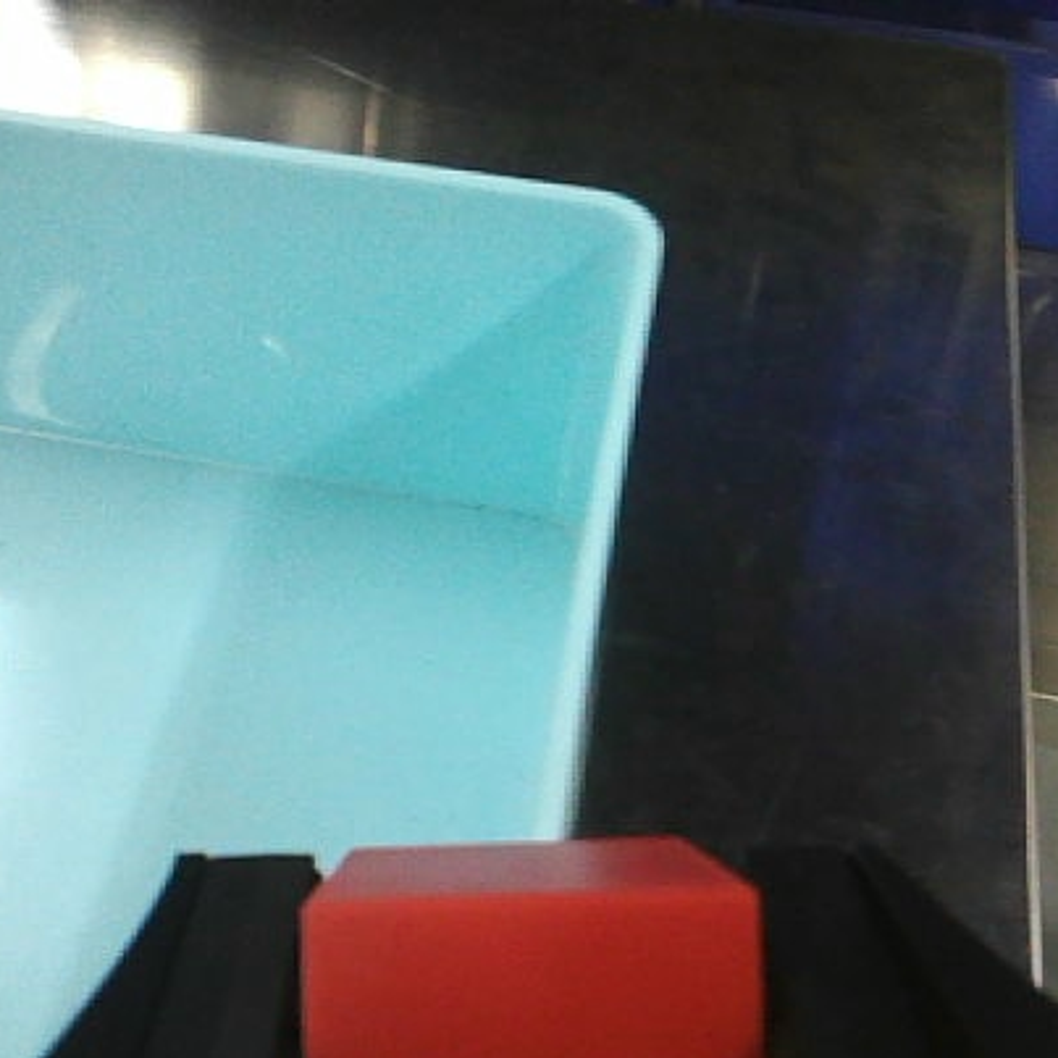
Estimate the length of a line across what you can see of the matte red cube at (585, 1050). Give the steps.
True span ≈ 3.3 cm
Edge pixels: (303, 1056), (765, 1047)
Span in pixels = sqrt((765 - 303)^2 + (1056 - 1047)^2) = 462 px
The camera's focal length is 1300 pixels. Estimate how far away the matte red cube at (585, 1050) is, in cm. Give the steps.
Distance from the camera = focal length * true span / span in pixels = 1300 * 3.3 / 462 = 9.3 cm
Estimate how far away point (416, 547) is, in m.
0.34
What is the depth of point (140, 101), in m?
0.45
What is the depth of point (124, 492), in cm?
34.7
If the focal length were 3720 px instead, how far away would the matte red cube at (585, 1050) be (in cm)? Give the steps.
Distance from the camera = focal length * true span / span in pixels = 3720 * 3.3 / 462 = 26.6 cm
